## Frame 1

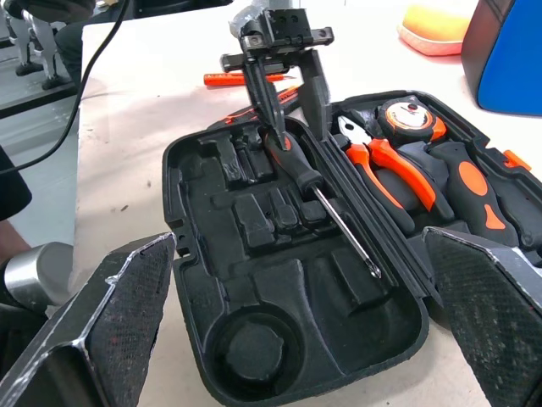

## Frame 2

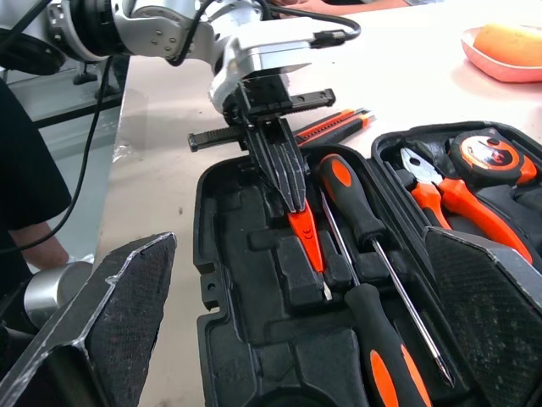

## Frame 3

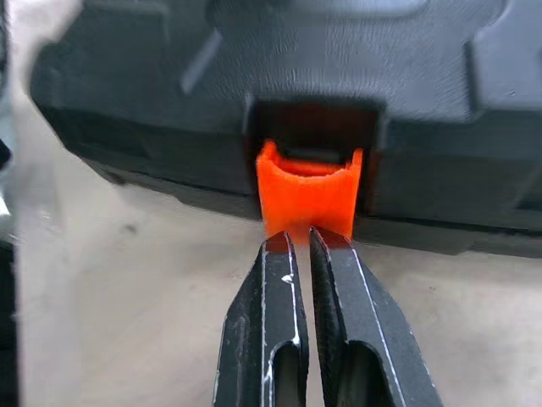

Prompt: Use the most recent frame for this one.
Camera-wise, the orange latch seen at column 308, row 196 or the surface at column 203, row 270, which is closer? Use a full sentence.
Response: Comparing how far the orange latch seen at column 308, row 196 and the surface at column 203, row 270 are from the camera, the nearer is the orange latch seen at column 308, row 196.

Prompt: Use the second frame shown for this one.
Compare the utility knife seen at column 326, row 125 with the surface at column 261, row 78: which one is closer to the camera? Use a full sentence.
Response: Between the utility knife seen at column 326, row 125 and the surface at column 261, row 78, the one more in the foreground is the surface at column 261, row 78.

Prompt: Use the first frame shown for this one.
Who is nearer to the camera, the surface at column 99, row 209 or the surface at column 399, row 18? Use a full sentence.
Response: Out of the surface at column 99, row 209 and the surface at column 399, row 18, closest to the camera is the surface at column 99, row 209.

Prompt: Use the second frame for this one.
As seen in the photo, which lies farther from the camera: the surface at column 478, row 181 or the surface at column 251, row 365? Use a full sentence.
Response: Comparing how far the surface at column 478, row 181 and the surface at column 251, row 365 are from the camera, the farther is the surface at column 478, row 181.

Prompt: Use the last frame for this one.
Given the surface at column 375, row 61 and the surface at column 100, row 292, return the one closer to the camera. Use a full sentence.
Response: Of the surface at column 375, row 61 and the surface at column 100, row 292, the one in front from the camera's view is the surface at column 375, row 61.

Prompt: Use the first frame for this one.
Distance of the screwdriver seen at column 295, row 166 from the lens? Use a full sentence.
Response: The screwdriver seen at column 295, row 166 is at a depth of 28.0 centimeters.

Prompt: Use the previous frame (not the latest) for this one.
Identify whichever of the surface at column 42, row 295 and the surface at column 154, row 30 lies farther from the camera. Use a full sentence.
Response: Of the surface at column 42, row 295 and the surface at column 154, row 30, the one with the larger depth is the surface at column 42, row 295.

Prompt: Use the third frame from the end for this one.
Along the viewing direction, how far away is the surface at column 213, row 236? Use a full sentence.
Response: The camera sees the surface at column 213, row 236 at a depth of 25.5 centimeters.

